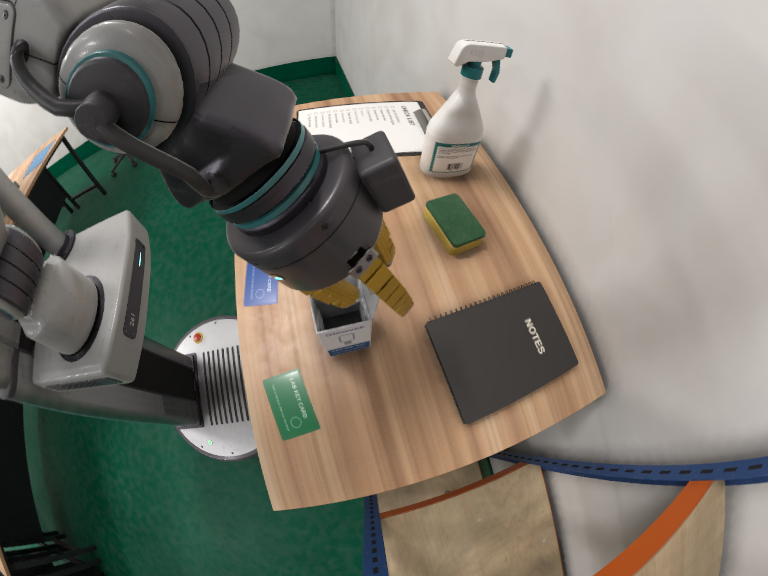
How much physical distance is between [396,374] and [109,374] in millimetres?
427

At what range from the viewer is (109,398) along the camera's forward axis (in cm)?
45.2

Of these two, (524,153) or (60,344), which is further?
(524,153)

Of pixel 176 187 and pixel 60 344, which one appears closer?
pixel 176 187

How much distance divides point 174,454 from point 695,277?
5.769 feet

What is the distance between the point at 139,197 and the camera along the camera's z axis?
161.6cm

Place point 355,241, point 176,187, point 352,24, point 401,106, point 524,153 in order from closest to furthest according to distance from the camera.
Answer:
point 176,187, point 355,241, point 524,153, point 401,106, point 352,24

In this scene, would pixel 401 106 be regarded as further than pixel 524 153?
Yes

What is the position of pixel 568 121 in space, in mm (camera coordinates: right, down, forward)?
(289, -261, 347)

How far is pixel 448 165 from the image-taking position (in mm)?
497

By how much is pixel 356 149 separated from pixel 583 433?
0.623 m

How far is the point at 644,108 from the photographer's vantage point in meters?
0.212

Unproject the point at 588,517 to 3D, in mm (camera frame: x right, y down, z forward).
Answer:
(453, 508, 397)

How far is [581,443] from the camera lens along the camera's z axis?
1.466ft

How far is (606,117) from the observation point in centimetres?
27.6

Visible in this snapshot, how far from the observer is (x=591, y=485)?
405mm

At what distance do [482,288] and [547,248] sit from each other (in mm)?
183

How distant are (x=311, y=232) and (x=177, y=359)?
3.373 ft

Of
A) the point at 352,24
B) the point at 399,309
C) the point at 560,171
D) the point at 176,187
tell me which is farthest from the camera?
the point at 352,24

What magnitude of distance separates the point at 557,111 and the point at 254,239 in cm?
48.8

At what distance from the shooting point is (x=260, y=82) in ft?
0.335

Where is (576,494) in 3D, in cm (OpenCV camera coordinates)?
(43.5, 46.7, 44.9)

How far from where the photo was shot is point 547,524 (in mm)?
498
